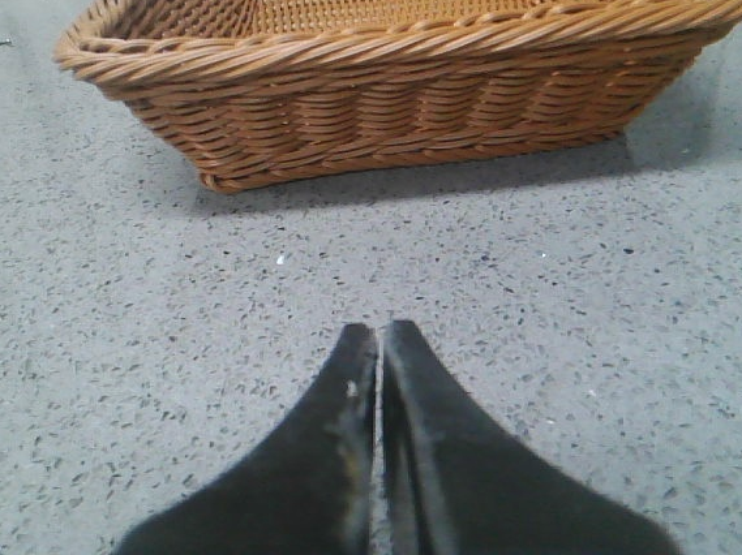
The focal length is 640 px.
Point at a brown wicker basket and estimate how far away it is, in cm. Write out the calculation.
Pixel: (412, 74)
Edges: (55, 61), (694, 61)
Size in pixels = 694 - 55 = 639 px
Real size ≈ 21.2 cm
Depth = focal length * real size / size in pixels = 640 * 21.2 / 639 = 21.2 cm
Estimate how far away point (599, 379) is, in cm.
16.7
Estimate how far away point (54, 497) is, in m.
0.15
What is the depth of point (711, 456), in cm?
14.7
